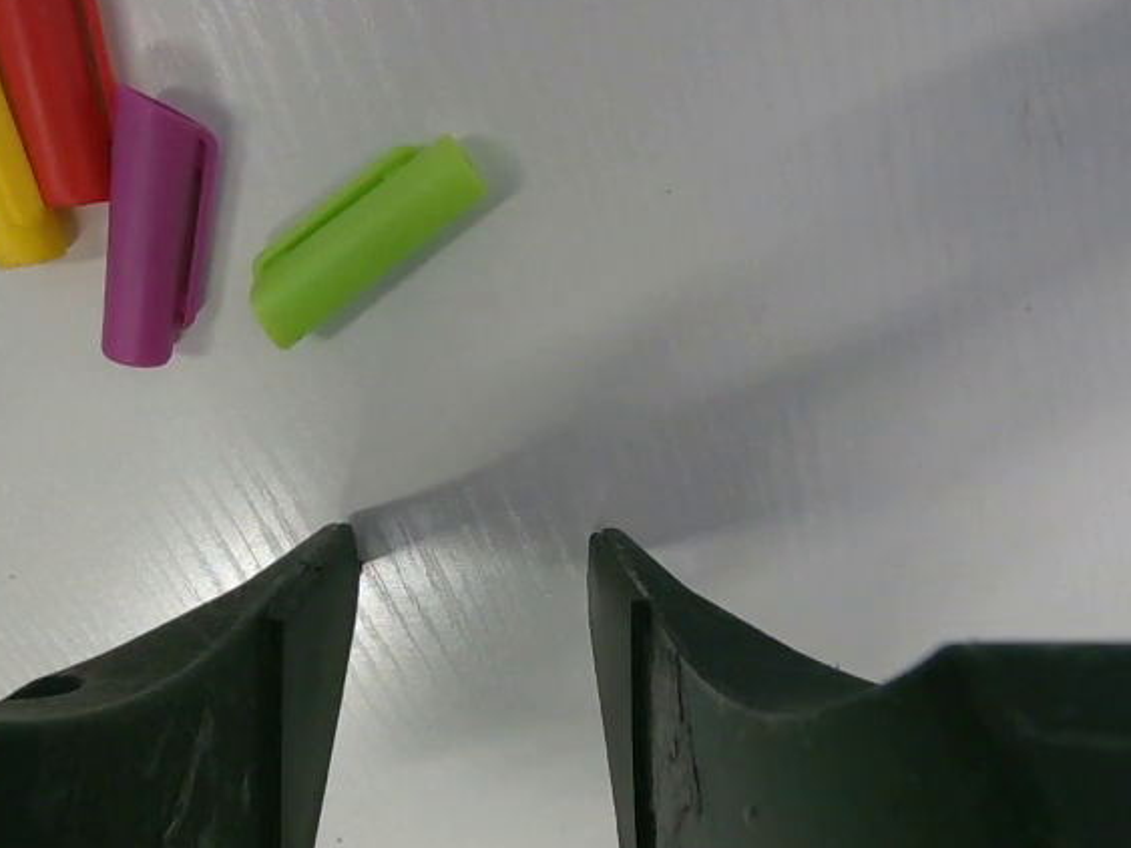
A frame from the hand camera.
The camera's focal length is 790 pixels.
**Question:** If every pixel's x is replaced by the image width minus x, which side of the stubby green plastic cap at (x=418, y=189) does the red cap at (x=43, y=15) land on, right or left?
**Answer:** Right

**Question:** To drag the red cap at (x=43, y=15) away from the stubby green plastic cap at (x=418, y=189), should I pull it leftward in the picture?
**Answer:** Yes

